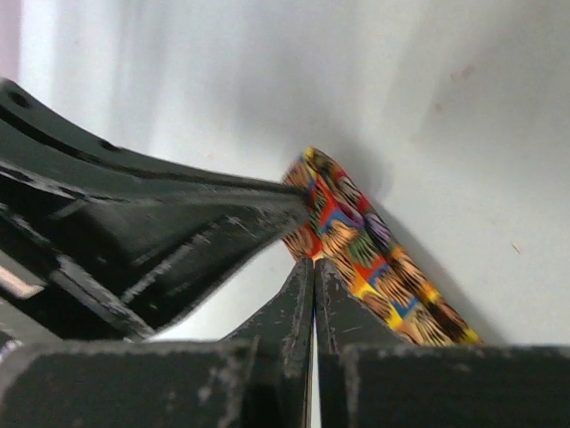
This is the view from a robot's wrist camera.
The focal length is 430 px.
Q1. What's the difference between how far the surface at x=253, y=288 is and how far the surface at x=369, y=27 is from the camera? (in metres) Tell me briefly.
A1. Something like 0.065 m.

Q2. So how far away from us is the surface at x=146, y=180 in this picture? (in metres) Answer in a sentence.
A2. That's 0.160 m.

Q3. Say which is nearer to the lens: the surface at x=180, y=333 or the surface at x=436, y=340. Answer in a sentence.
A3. That would be the surface at x=436, y=340.

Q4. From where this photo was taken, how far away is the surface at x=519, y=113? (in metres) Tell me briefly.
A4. Roughly 0.142 m from the viewpoint.

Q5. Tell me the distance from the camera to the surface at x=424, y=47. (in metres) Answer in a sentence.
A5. The camera is 0.163 m from the surface at x=424, y=47.

